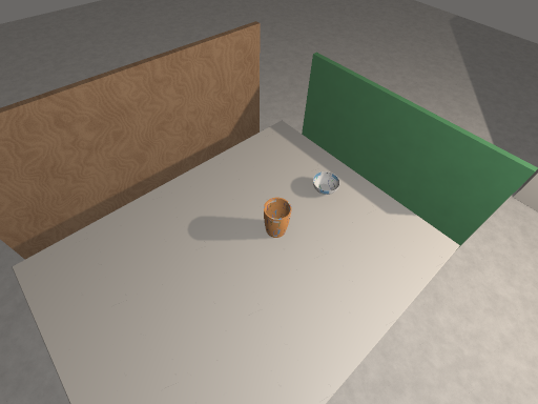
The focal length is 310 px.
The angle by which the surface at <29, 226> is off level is 90°.
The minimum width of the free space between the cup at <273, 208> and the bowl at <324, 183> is 14.8 cm.
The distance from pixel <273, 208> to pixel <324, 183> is 23.1 cm.
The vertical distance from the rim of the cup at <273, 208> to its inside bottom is 9.3 cm.
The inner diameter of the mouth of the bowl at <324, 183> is 8.2 cm.
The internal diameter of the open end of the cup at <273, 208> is 6.7 cm.
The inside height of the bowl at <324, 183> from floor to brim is 3.5 cm.
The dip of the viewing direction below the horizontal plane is 52°.
